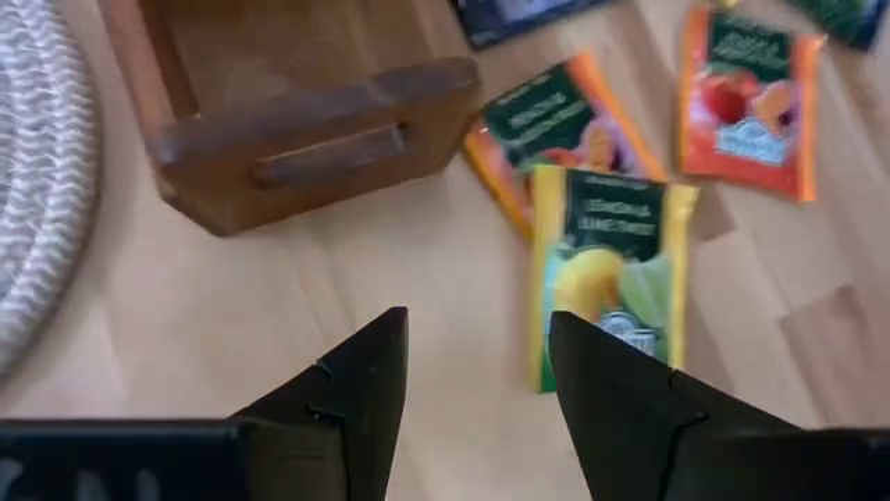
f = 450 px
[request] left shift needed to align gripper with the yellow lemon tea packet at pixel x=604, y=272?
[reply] No.
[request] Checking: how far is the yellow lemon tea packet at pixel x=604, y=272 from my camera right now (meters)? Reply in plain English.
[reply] Along the camera's viewing axis, the yellow lemon tea packet at pixel x=604, y=272 is 0.158m out.
